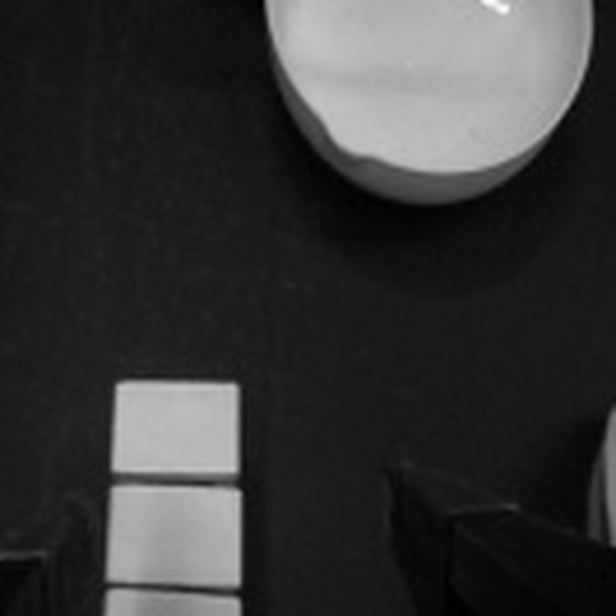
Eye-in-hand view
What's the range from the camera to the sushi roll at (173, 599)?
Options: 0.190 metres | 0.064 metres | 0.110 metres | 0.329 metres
0.190 metres

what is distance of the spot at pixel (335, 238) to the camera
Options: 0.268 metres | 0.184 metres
0.268 metres

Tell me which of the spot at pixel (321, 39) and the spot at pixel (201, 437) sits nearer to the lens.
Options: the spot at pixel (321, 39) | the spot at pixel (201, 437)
the spot at pixel (201, 437)

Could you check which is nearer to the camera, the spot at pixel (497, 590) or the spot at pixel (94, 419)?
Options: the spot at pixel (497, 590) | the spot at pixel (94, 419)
the spot at pixel (497, 590)

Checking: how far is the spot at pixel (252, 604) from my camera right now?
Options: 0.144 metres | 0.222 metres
0.222 metres

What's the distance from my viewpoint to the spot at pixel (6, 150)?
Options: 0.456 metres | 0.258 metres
0.258 metres

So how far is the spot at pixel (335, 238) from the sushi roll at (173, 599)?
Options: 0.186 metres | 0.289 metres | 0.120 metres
0.120 metres

